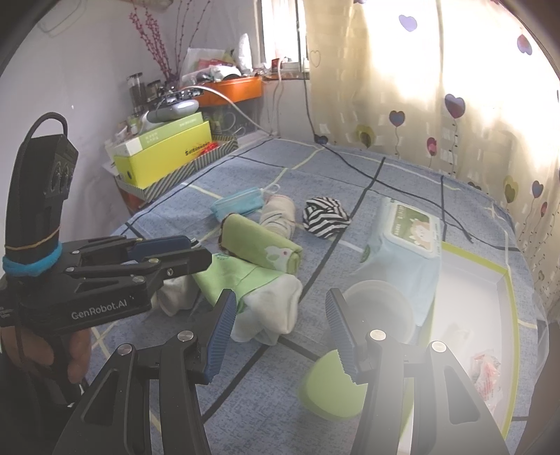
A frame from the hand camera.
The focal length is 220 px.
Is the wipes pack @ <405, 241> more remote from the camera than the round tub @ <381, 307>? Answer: yes
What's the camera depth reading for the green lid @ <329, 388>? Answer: roughly 11.4 cm
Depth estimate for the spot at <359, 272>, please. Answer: roughly 20.6 cm
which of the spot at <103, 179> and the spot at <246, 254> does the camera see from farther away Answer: the spot at <103, 179>
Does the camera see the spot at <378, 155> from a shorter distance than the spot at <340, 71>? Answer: no
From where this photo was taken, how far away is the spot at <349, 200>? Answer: roughly 35.9 cm
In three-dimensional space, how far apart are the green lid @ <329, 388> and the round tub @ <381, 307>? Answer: roughly 7.9 cm
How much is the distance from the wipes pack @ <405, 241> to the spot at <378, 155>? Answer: roughly 39.7 cm
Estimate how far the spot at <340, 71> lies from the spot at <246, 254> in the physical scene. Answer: roughly 48.8 cm
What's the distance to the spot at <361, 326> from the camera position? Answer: roughly 8.3 cm
